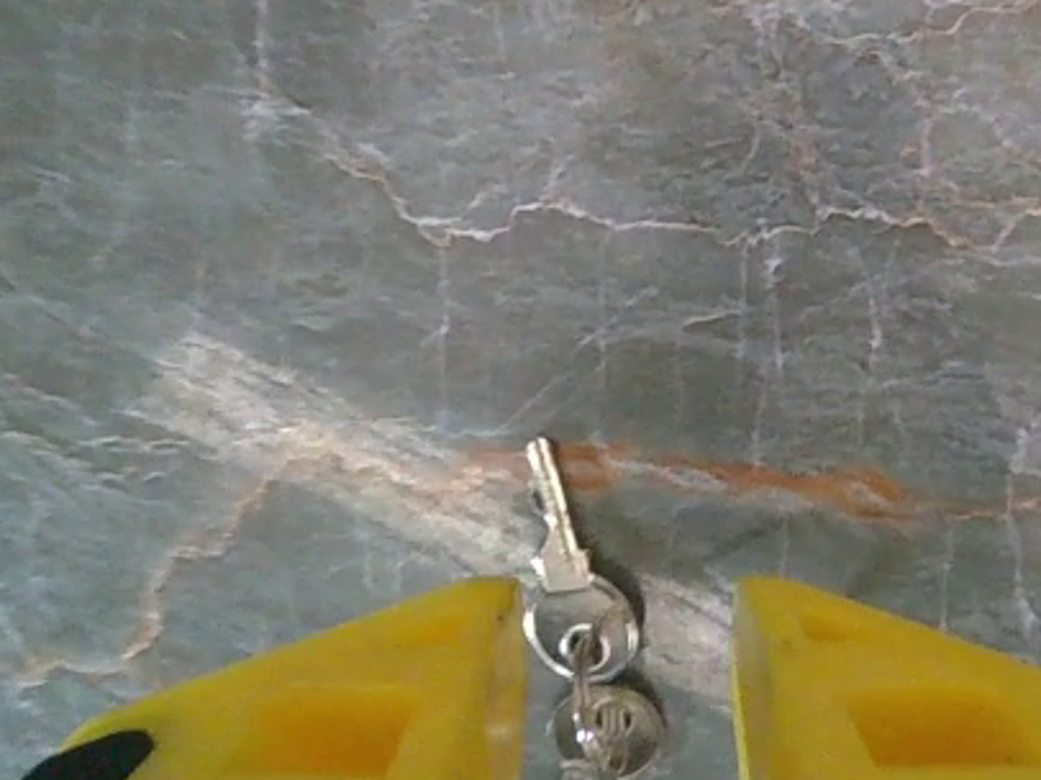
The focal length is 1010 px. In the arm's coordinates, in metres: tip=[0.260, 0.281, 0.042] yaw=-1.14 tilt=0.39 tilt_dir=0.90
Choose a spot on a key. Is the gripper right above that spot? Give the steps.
Key: at (555, 514)
Where the gripper would land: (670, 518)
Offset right in the picture ≈ -0.014 m
Offset up in the picture ≈ 0.001 m
Picture right, in the arm's axes = (cos(yaw), sin(yaw)) = (cos(-1.14), sin(-1.14)) = (0.418, -0.909)
Picture up, in the arm's axes = (-sin(yaw), cos(yaw)) = (0.909, 0.418)
Move = offset right · picture right + offset up · picture up = -0.014 · (0.418, -0.909) + 0.001 · (0.909, 0.418) = (-0.005, 0.013) m
New position = tip + move = (0.260, 0.281) + (-0.005, 0.013) = (0.255, 0.294) m
Length of the move = √((-0.005)² + 0.013²) = 0.014 m
Lined up (within 0.02 m)? 0.014 < 0.02, so yes
